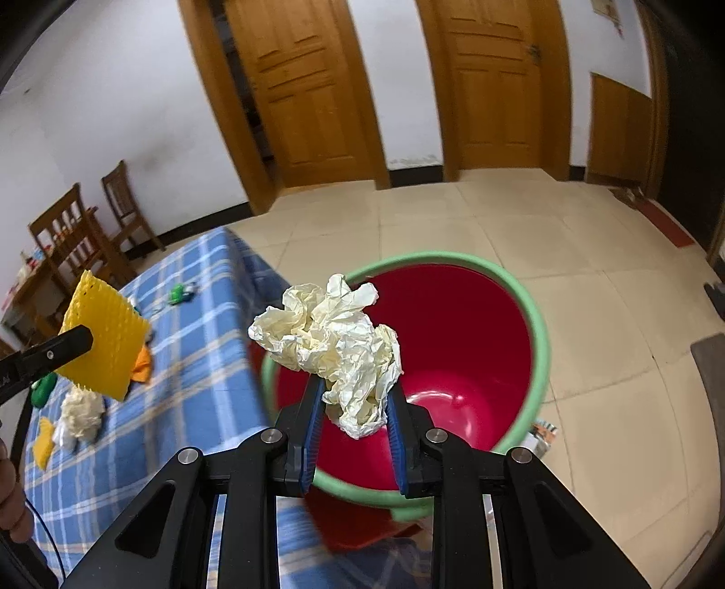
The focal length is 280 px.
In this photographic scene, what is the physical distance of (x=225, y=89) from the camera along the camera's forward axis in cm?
123.8

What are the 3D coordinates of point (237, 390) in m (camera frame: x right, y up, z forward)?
(-0.089, -0.060, 0.191)

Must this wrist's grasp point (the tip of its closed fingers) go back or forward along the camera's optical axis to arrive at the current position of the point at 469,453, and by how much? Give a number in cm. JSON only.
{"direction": "back", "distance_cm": 6.3}

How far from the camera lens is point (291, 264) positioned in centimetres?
132.2

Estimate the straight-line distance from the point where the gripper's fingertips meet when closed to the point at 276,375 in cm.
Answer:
13.9

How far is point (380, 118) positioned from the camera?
4.441 feet

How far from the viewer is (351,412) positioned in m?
0.094

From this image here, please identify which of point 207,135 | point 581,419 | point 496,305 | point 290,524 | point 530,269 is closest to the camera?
point 290,524

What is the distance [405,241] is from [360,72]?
1.045 meters

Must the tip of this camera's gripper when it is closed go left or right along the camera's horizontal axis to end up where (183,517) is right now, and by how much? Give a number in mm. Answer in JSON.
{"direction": "left", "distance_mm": 38}

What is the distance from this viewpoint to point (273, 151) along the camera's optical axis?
1.887 metres

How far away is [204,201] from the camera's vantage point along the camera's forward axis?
1782 mm

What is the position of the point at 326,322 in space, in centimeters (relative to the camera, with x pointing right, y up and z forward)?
(-1.2, -0.5, 11.0)

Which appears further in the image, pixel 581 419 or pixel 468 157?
pixel 468 157

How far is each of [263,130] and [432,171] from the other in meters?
1.402

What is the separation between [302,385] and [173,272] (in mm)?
280

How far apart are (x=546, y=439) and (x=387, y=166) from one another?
1.673 meters

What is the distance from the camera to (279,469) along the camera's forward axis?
65 millimetres

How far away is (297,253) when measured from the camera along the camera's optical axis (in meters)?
1.379

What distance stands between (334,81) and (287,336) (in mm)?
1932

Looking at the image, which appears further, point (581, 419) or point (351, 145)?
point (351, 145)

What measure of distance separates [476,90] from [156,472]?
2156mm

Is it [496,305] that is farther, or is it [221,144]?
[221,144]

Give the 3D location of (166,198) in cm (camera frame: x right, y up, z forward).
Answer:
(-150.3, 88.7, 172.5)

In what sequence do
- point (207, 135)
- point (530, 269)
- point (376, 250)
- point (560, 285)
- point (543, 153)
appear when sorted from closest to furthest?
point (560, 285) < point (530, 269) < point (376, 250) < point (207, 135) < point (543, 153)

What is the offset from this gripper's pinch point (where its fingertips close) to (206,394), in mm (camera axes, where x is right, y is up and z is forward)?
(-120, -30, 64)

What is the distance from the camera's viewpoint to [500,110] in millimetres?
1364
